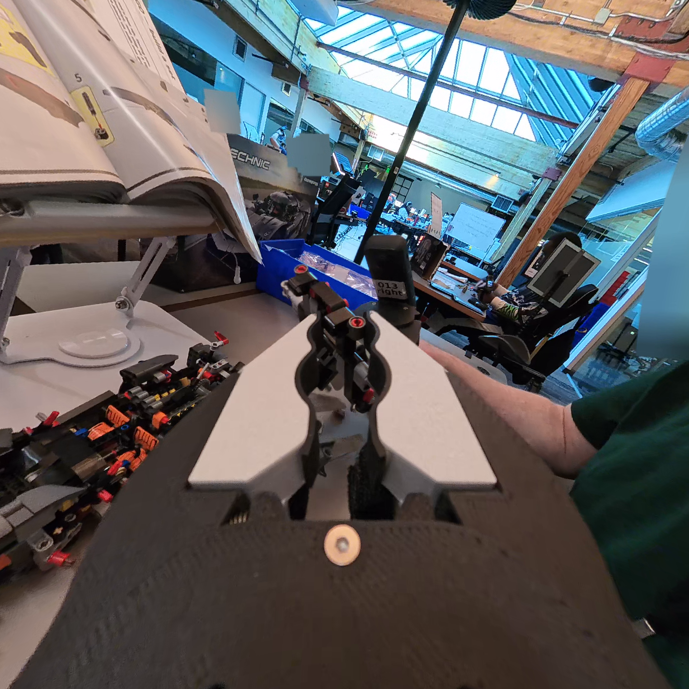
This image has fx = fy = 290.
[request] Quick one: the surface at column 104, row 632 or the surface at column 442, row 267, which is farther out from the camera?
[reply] The surface at column 442, row 267
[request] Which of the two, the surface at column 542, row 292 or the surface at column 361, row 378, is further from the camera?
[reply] The surface at column 542, row 292
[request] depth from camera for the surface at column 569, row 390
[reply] 3.29 m
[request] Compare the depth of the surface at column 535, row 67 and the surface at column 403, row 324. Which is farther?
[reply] The surface at column 535, row 67
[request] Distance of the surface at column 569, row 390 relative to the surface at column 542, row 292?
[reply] 2.30 m
